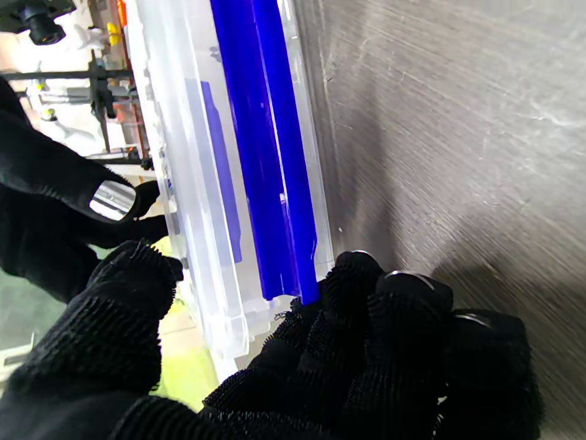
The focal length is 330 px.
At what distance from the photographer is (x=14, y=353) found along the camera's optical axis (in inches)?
18.38

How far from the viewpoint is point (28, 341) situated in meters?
0.486

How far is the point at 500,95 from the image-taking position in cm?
8.4

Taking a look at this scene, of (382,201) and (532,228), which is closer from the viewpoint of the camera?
(532,228)

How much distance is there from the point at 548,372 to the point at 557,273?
0.027m

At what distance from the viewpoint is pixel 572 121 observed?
71mm

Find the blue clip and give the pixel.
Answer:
(268, 158)

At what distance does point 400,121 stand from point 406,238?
0.041 meters

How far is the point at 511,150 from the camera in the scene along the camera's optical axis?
8.3 centimetres

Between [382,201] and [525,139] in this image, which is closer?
[525,139]

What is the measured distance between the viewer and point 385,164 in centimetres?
12.6

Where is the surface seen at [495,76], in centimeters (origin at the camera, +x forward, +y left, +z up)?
(8.5, -5.1, 3.6)

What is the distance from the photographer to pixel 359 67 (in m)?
0.130

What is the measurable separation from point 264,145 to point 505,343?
9.6cm

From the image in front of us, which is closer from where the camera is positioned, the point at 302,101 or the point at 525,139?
the point at 525,139

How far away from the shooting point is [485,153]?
90 mm

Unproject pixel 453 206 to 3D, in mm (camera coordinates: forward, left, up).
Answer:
(102, -49, 4)
